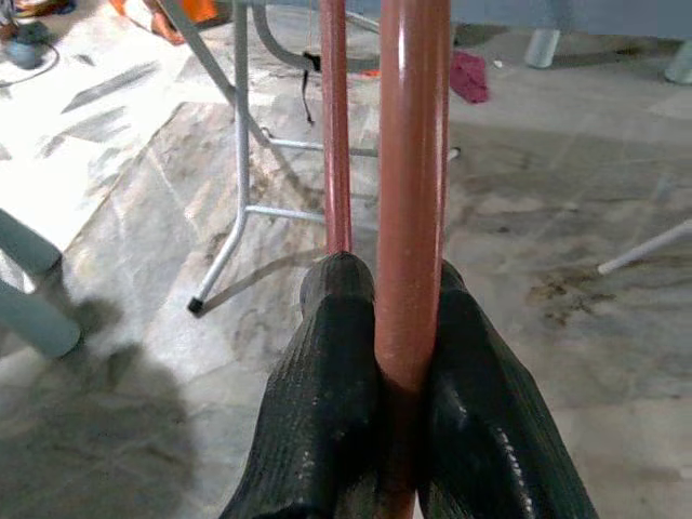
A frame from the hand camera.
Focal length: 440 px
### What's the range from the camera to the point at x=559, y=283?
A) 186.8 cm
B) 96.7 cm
B)

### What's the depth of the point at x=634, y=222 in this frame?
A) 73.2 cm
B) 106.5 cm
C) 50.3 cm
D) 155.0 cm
B)

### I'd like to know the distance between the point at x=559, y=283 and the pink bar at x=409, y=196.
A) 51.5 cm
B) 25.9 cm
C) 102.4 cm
C)

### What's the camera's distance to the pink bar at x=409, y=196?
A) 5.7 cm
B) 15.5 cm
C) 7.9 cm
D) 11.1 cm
A)

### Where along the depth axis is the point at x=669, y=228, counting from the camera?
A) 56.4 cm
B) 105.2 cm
B)

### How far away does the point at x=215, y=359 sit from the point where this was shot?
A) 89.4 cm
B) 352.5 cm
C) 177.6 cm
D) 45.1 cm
A)

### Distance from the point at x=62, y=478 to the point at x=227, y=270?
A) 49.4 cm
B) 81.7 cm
A)

